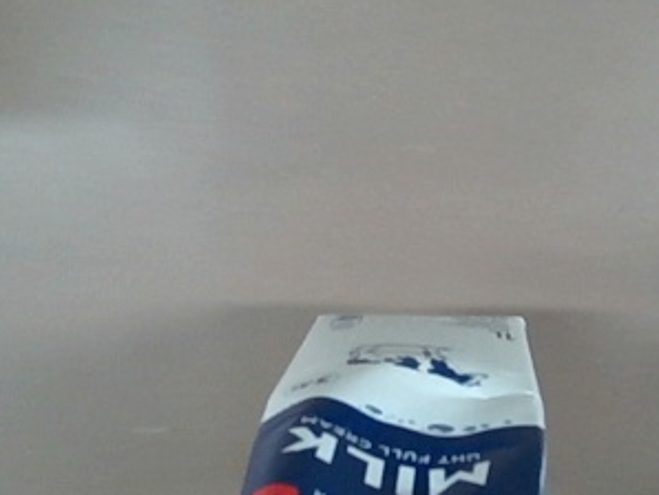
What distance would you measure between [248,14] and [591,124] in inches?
6.32

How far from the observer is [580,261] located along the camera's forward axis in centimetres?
39.2

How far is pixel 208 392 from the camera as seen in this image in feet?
1.359

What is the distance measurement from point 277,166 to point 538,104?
12.1 centimetres

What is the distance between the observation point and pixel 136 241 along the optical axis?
0.413 metres

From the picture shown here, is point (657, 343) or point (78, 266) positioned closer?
point (657, 343)

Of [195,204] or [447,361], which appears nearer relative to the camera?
[447,361]

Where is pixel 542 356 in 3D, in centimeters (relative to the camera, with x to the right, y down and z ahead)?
(10.1, 5.2, 39.6)

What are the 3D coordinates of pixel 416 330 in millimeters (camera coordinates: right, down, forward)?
(29, 27, 280)

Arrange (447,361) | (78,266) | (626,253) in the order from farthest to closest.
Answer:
(78,266) > (626,253) > (447,361)

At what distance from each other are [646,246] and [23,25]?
0.299 metres

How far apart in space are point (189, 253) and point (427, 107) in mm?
129

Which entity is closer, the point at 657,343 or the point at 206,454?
the point at 657,343

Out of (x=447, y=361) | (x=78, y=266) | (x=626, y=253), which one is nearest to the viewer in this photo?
(x=447, y=361)

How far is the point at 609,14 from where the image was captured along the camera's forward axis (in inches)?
15.11

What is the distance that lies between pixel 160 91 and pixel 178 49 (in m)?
0.020

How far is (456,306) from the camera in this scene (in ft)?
1.308

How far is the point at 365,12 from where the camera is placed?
15.54 inches

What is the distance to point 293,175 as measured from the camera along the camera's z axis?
403mm

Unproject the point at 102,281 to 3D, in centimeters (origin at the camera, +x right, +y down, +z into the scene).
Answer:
(-10.6, 1.7, 41.6)

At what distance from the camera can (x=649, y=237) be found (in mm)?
388

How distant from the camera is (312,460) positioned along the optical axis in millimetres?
169
